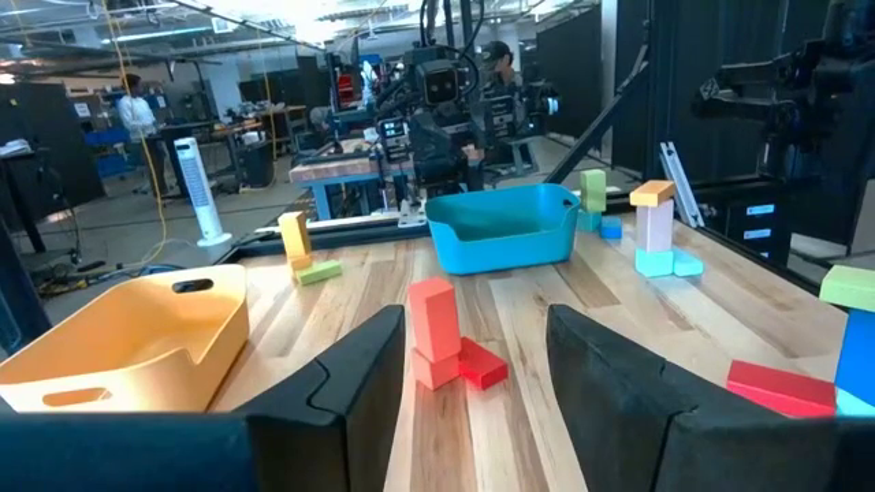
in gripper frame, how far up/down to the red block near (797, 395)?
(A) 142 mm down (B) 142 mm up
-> A
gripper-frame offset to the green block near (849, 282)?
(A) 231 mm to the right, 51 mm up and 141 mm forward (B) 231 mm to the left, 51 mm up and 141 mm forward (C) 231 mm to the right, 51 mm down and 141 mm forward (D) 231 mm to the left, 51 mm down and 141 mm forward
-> C
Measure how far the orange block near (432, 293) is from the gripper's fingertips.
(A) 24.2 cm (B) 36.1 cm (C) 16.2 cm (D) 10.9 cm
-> A
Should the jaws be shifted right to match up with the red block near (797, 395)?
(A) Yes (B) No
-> A
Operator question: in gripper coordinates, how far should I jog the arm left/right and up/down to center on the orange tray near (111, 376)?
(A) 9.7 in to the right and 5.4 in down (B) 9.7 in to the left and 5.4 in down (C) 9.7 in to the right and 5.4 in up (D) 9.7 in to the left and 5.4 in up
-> B
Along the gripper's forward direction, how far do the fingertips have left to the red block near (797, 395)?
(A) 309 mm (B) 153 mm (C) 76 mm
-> B
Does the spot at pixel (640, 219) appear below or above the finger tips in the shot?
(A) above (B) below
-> A
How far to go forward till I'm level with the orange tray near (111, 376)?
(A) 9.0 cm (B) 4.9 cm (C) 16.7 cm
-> C
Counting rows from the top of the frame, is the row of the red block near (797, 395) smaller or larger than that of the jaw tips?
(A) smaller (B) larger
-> B
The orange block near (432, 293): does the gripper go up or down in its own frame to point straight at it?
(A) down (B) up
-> A
